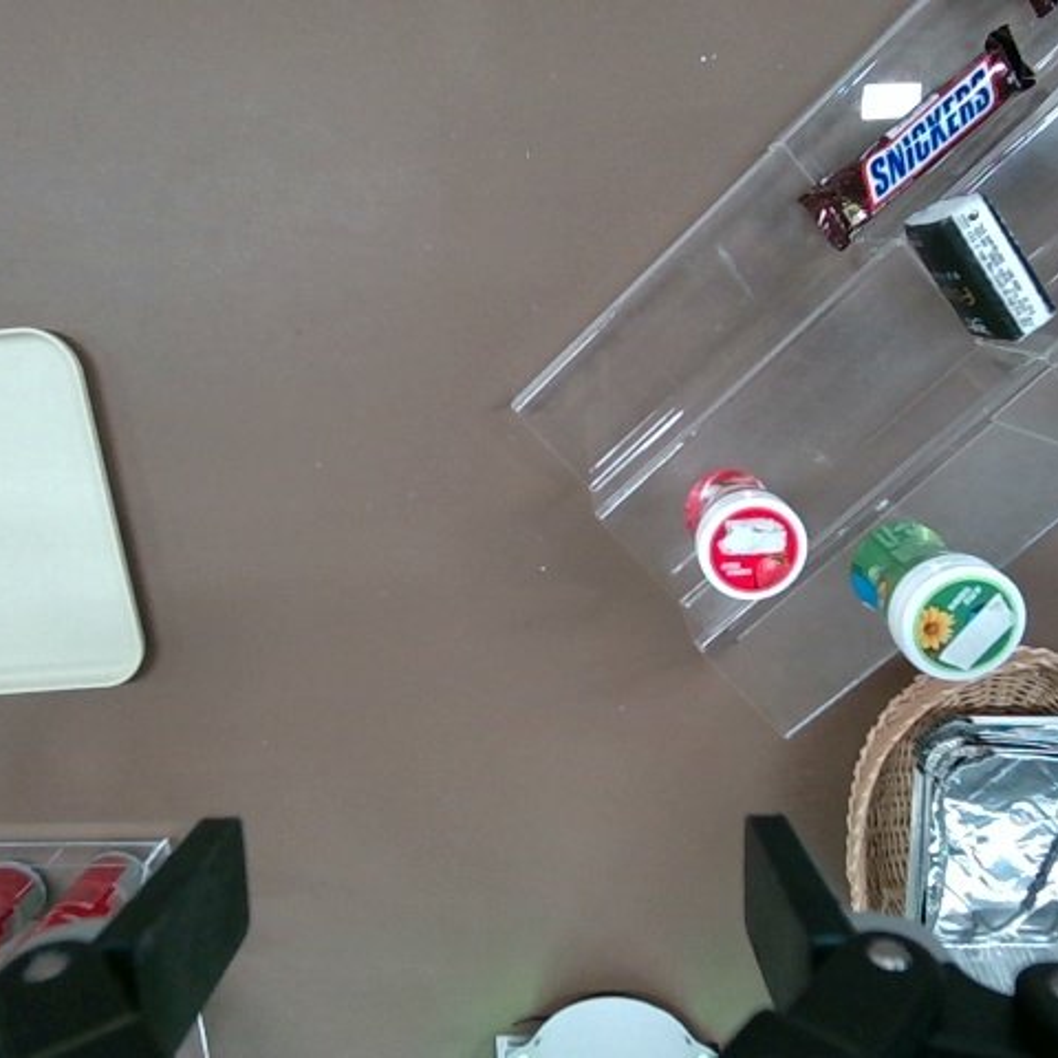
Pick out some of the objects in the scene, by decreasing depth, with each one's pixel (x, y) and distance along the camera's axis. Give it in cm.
- chocolate bar: [858, 190]; 49.7 cm
- white round plastic object: [750, 543]; 42.7 cm
- chocolate bar: [964, 243]; 41.3 cm
- white round plastic object: [988, 642]; 37.2 cm

